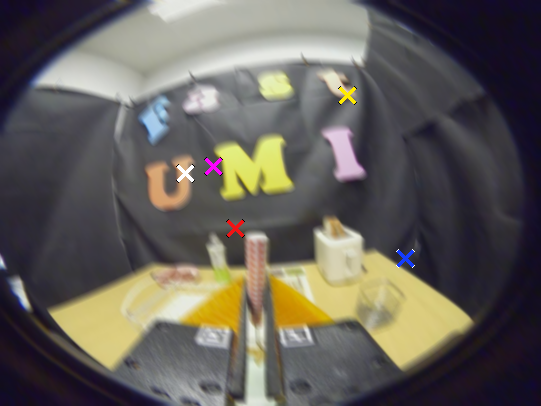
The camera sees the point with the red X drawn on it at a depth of 85.8 cm.
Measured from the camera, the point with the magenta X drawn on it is 87.5 cm away.
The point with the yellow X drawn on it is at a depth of 83.6 cm.
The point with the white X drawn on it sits 86.8 cm from the camera.
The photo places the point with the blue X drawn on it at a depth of 79.0 cm.
